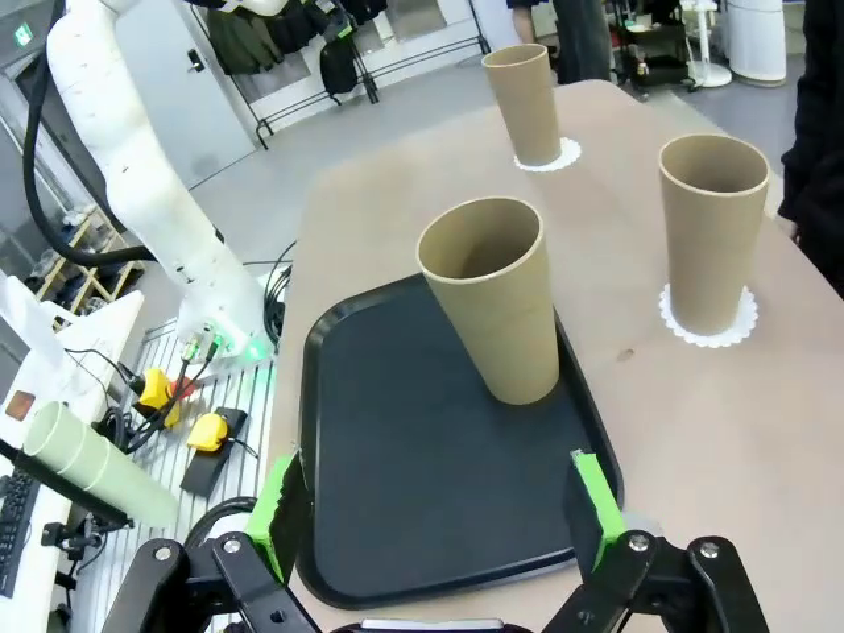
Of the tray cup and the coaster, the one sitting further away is the coaster.
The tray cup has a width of 7.3 cm.
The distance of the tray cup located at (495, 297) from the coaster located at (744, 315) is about 26.2 cm.
